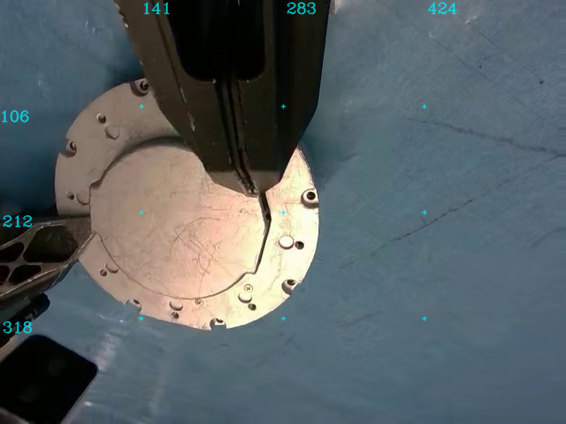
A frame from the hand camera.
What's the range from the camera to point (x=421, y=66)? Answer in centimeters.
11.8
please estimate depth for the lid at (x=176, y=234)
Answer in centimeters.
11.8
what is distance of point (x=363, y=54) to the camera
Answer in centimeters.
11.8
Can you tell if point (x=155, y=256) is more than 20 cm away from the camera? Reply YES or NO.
NO
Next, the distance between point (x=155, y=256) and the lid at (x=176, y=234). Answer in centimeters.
1.3
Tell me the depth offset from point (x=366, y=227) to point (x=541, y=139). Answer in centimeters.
-4.0
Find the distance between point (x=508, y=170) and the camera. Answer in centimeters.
14.4
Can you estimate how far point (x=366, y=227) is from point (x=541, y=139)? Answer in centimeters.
7.9
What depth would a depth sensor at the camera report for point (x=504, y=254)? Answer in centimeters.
17.8
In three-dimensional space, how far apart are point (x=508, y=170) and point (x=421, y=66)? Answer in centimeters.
6.2
